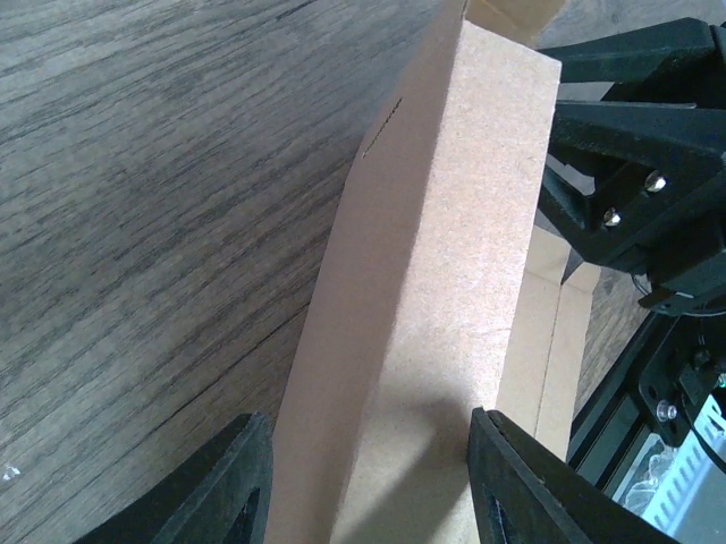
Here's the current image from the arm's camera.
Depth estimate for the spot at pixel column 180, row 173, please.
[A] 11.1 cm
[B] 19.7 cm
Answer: B
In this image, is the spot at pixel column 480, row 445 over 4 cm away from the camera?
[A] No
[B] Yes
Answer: B
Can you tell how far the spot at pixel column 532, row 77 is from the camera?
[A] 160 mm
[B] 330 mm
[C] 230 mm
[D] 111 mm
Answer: D
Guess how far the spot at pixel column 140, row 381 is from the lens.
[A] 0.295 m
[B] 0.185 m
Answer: B
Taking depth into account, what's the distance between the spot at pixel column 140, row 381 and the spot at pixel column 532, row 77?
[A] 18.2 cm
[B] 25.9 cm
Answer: A
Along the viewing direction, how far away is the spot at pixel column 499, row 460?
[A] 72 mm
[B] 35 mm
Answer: A
